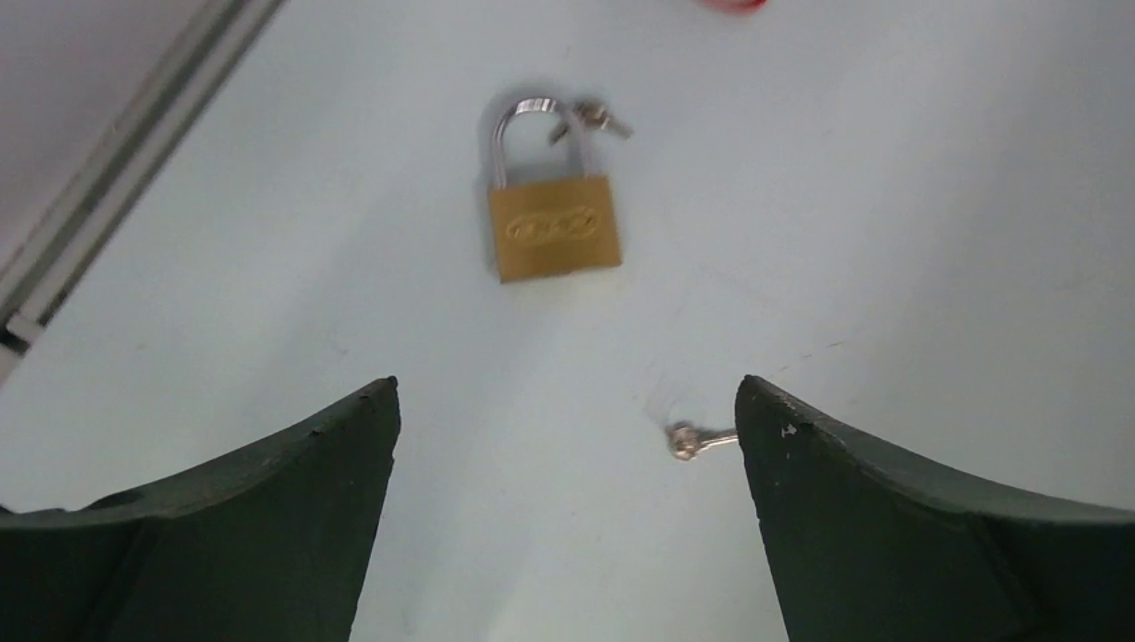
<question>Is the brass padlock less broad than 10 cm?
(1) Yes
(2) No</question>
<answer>(1)</answer>
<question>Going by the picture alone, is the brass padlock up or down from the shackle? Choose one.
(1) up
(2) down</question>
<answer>(2)</answer>
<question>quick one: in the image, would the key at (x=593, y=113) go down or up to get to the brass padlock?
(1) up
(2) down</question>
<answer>(2)</answer>
